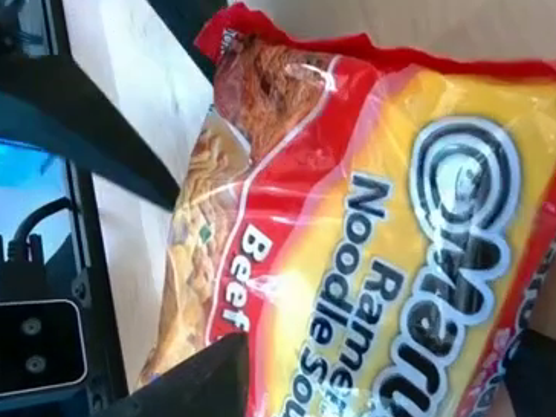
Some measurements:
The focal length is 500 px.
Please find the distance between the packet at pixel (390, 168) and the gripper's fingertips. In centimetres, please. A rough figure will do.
4
